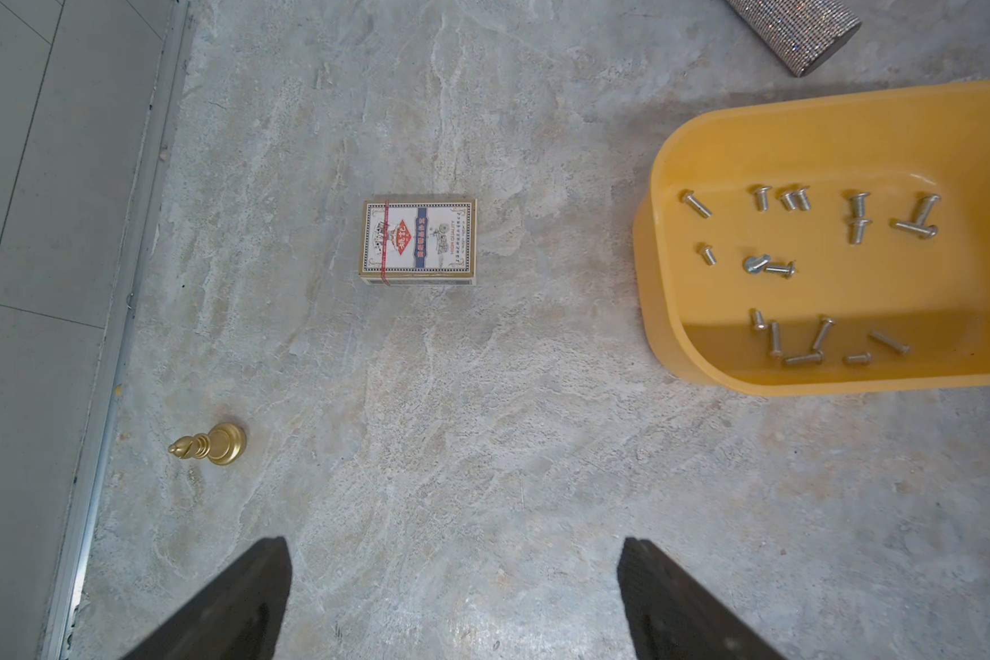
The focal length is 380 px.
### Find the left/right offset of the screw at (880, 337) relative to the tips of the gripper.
Right 0.283 m

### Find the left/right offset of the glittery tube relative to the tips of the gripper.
Right 0.243 m

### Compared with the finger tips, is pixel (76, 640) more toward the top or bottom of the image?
Bottom

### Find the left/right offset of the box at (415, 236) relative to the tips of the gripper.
Left 0.030 m

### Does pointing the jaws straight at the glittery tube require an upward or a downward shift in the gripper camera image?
Up

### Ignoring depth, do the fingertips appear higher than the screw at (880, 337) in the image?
No

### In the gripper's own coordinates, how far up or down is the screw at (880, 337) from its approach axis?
Down 0.027 m

